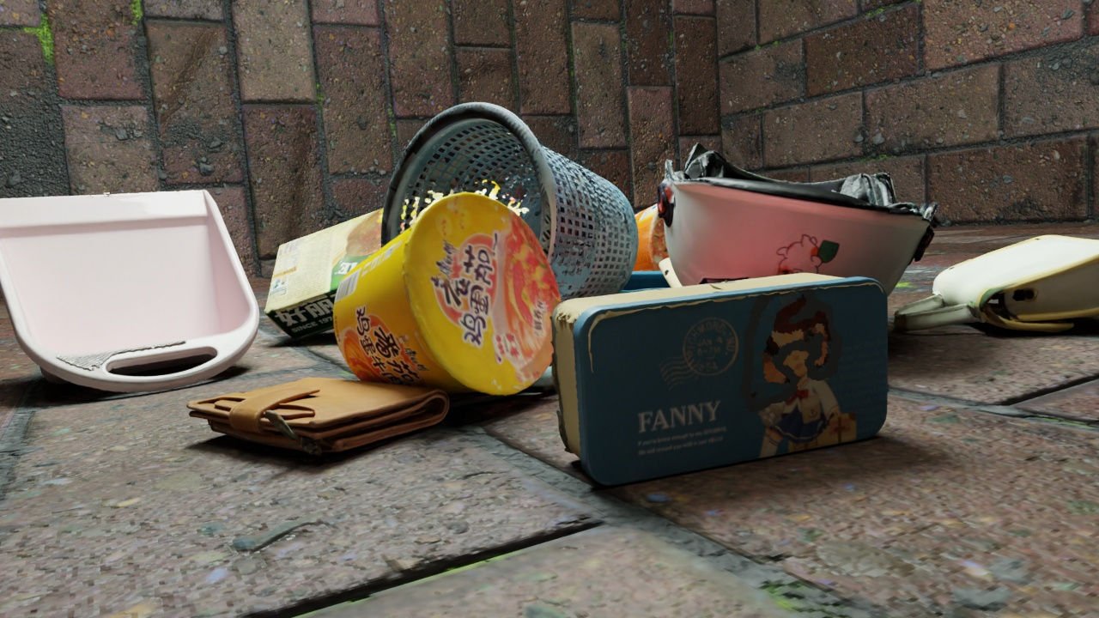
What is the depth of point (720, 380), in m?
0.371
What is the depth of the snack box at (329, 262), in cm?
92.8
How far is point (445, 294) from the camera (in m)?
0.499
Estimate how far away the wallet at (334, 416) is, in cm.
49.5
